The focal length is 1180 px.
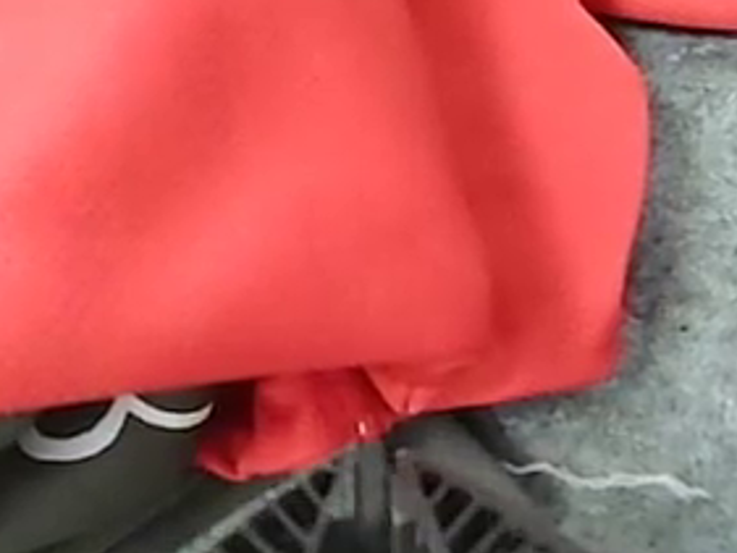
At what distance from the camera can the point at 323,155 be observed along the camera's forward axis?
0.14m

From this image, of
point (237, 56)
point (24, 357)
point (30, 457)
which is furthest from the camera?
point (30, 457)

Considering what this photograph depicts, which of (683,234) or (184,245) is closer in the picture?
(184,245)

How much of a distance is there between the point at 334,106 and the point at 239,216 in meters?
0.02

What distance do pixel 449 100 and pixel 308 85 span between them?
0.04 metres

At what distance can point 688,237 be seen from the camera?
207mm

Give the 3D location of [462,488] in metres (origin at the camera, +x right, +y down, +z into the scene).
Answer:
(0.010, 0.022, 0.122)

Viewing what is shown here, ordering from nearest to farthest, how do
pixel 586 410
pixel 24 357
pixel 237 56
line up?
1. pixel 24 357
2. pixel 237 56
3. pixel 586 410

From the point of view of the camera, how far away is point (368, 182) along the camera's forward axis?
138mm

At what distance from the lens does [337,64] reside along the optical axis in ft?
0.47

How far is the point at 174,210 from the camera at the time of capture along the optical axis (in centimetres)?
12.6

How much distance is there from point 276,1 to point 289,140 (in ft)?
0.06

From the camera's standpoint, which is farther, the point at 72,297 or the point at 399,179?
the point at 399,179

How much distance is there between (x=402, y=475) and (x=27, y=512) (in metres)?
0.07

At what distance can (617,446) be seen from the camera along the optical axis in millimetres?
192

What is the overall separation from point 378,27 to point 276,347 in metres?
0.05

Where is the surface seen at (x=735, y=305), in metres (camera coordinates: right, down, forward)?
(0.063, 0.005, 0.200)

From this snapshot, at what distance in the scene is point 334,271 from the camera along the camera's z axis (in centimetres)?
13.3

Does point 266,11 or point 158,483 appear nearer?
point 266,11

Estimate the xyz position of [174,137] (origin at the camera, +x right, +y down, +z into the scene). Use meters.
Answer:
(-0.021, -0.015, 0.129)

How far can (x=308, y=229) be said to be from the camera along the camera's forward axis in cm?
13.2

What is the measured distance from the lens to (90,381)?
0.12 m

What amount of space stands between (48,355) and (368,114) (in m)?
0.05
